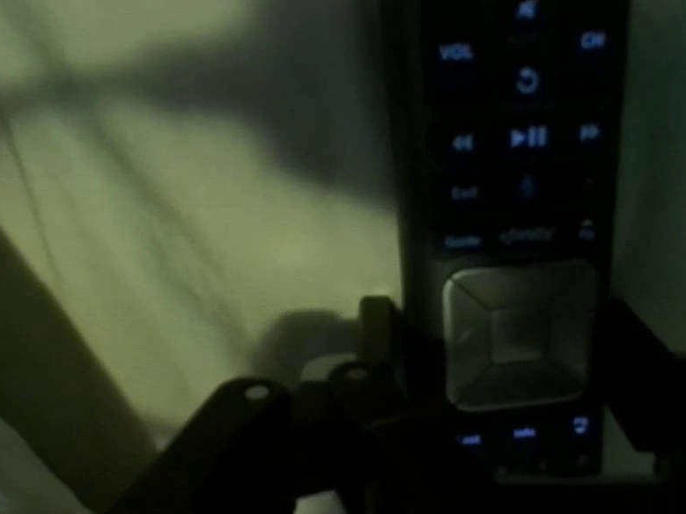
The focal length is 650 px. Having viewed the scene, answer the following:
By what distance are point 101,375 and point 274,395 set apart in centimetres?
7.0

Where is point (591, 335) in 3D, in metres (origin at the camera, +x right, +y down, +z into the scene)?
(0.055, 0.018, 0.142)

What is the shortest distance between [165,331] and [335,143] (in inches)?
2.48

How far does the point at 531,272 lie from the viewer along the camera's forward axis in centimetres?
13.6

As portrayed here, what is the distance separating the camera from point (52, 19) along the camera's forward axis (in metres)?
0.142

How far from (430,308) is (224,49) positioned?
7.2cm

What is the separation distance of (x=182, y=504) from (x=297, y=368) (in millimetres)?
75

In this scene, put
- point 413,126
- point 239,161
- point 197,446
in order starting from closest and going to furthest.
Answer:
point 197,446 < point 413,126 < point 239,161

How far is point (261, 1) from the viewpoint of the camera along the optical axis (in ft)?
0.457

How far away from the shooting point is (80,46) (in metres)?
0.143

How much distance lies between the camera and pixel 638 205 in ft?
0.512

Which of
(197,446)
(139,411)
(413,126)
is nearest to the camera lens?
(197,446)

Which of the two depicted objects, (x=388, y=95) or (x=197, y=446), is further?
(x=388, y=95)

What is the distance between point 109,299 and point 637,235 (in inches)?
5.16

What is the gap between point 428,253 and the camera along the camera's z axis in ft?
0.440

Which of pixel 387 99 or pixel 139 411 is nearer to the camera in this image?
pixel 387 99

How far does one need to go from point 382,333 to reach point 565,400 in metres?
0.045

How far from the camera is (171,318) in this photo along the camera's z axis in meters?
0.161

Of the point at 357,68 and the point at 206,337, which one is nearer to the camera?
the point at 357,68

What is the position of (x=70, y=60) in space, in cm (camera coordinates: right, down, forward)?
(-5.9, -4.3, 14.4)

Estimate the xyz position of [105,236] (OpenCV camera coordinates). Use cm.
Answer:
(-5.6, -0.5, 15.5)

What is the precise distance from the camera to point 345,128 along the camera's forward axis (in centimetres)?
14.5

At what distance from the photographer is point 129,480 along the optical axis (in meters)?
0.172
